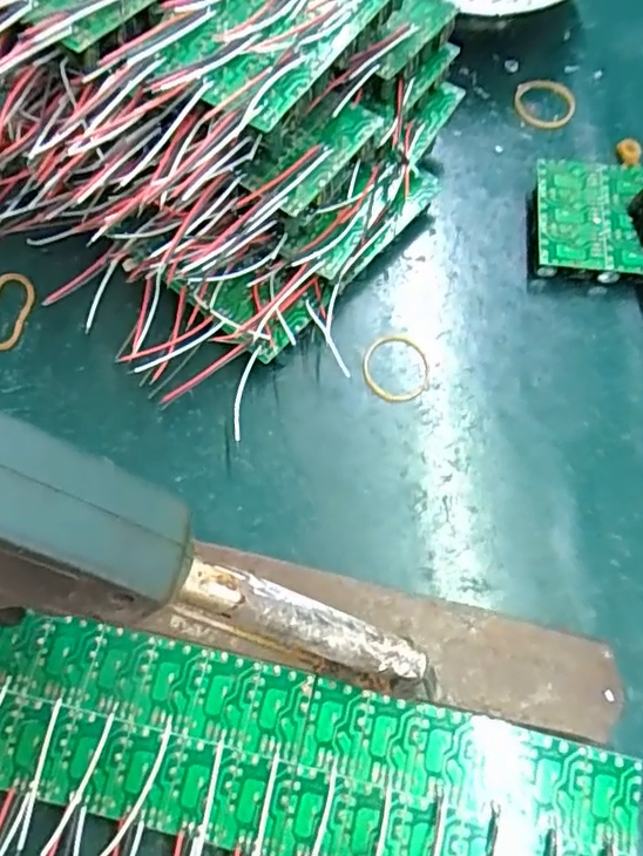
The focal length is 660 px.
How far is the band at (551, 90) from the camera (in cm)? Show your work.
Endpoints: (513, 104), (575, 104)
Physical size ≈ 3.0 cm
Apparent size = 575 - 513 = 62 px
Distance = focal length × physical size / apparent size = 660 × 3.0 / 62 = 31.9 cm
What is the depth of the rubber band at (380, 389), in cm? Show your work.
Endpoints: (396, 334), (396, 403)
Physical size ≈ 2.9 cm
Apparent size = 403 - 334 = 69 px
Distance = focal length × physical size / apparent size = 660 × 2.9 / 69 = 27.7 cm
